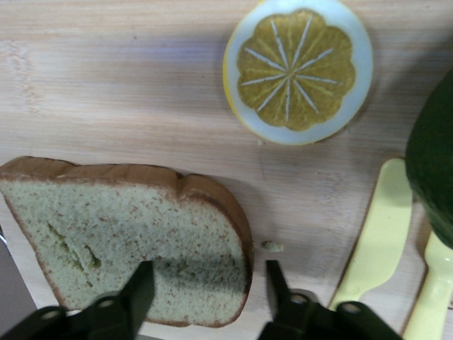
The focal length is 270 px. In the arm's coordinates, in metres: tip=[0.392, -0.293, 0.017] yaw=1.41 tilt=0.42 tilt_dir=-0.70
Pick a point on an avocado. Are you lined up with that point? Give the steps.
Avocado: at (429, 143)
Spot straight below the gripper: (210, 270)
Offset right in the picture ~ 0.078 m
Offset up in the picture ~ 0.098 m
Picture right, in the arm's axes = (cos(yaw), sin(yaw)) = (cos(1.41), sin(1.41)) = (0.160, 0.987)
Picture up, in the arm's axes = (-sin(yaw), cos(yaw)) = (-0.987, 0.160)
Move = offset right * picture right + offset up * picture up = 0.078 * (0.160, 0.987) + 0.098 * (-0.987, 0.160) = (-0.084, 0.093) m
New position = tip + move = (0.392, -0.293) + (-0.084, 0.093) = (0.308, -0.200) m
Length of the move = sqrt((-0.084)**2 + 0.093**2) = 0.125 m
Lined up (within 0.02 m)? 0.125 >= 0.02, so no
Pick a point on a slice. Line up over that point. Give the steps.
Slice: at (92, 221)
Spot straight below the gripper: (210, 270)
Offset right in the picture ~ -0.064 m
Offset up in the picture ~ 0.034 m
Picture right, in the arm's axes = (cos(yaw), sin(yaw)) = (cos(1.41), sin(1.41)) = (0.160, 0.987)
Picture up, in the arm's axes = (-sin(yaw), cos(yaw)) = (-0.987, 0.160)
Move = offset right * picture right + offset up * picture up = -0.064 * (0.160, 0.987) + 0.034 * (-0.987, 0.160) = (-0.044, -0.058) m
New position = tip + move = (0.392, -0.293) + (-0.044, -0.058) = (0.348, -0.351) m
Length of the move = sqrt((-0.044)**2 + (-0.058)**2) = 0.073 m
Already lined up (within 0.02 m)? 0.073 >= 0.02, so no
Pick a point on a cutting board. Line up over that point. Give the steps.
Cutting board: at (109, 81)
Spot straight below the gripper: (210, 270)
Offset right in the picture ~ -0.048 m
Offset up in the picture ~ 0.107 m
Picture right, in the arm's axes = (cos(yaw), sin(yaw)) = (cos(1.41), sin(1.41)) = (0.160, 0.987)
Picture up, in the arm's axes = (-sin(yaw), cos(yaw)) = (-0.987, 0.160)
Move = offset right * picture right + offset up * picture up = -0.048 * (0.160, 0.987) + 0.107 * (-0.987, 0.160) = (-0.113, -0.030) m
New position = tip + move = (0.392, -0.293) + (-0.113, -0.030) = (0.279, -0.323) m
Length of the move = sqrt((-0.113)**2 + (-0.030)**2) = 0.117 m
Already lined up (within 0.02 m)? 0.117 >= 0.02, so no
